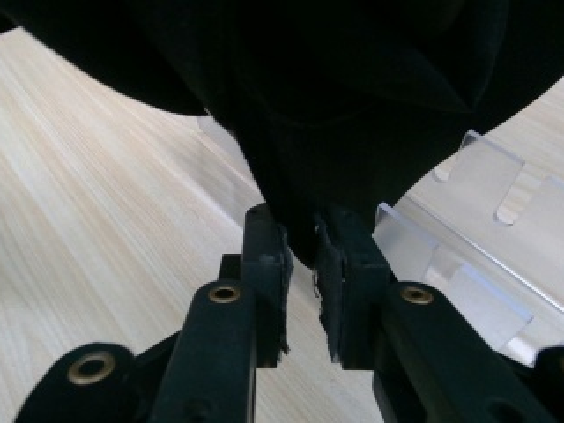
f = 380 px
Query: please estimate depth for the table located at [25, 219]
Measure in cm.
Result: about 23.7 centimetres
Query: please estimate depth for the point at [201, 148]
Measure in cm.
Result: about 27.2 centimetres
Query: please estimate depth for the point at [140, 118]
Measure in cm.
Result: about 29.0 centimetres
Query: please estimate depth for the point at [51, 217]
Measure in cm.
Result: about 23.9 centimetres
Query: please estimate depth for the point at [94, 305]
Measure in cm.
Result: about 20.6 centimetres
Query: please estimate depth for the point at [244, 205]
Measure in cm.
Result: about 24.5 centimetres
